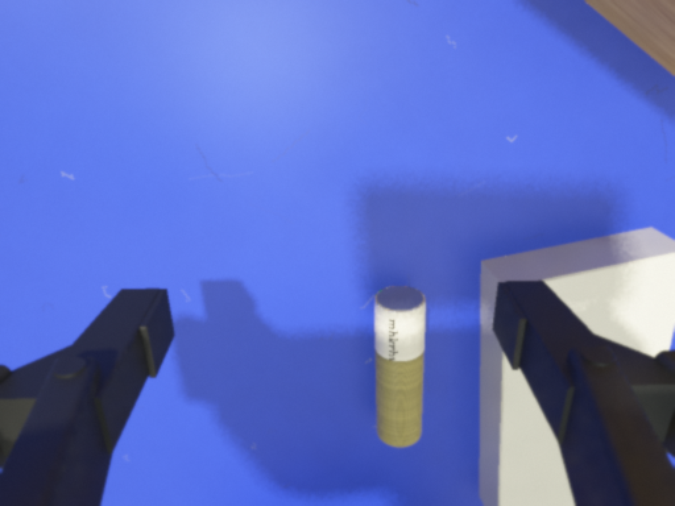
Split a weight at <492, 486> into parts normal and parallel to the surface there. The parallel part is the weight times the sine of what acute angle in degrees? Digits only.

89

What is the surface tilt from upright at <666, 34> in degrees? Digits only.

0

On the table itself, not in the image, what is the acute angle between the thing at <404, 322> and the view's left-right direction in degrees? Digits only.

87

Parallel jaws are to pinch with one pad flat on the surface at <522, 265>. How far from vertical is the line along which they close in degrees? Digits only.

90

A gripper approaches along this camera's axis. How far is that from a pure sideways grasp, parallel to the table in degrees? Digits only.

61

